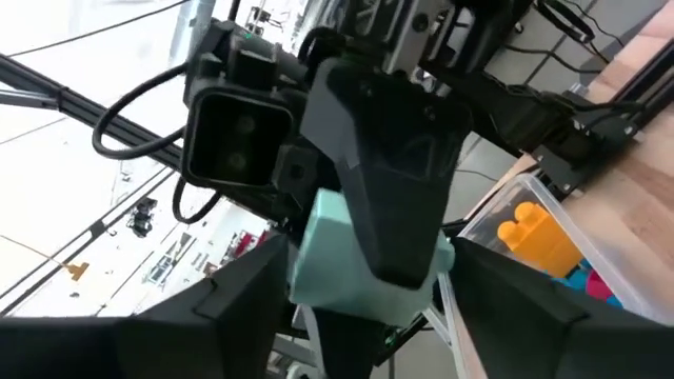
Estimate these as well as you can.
> Align with the light-blue block at [335, 284]: left or right?
Left
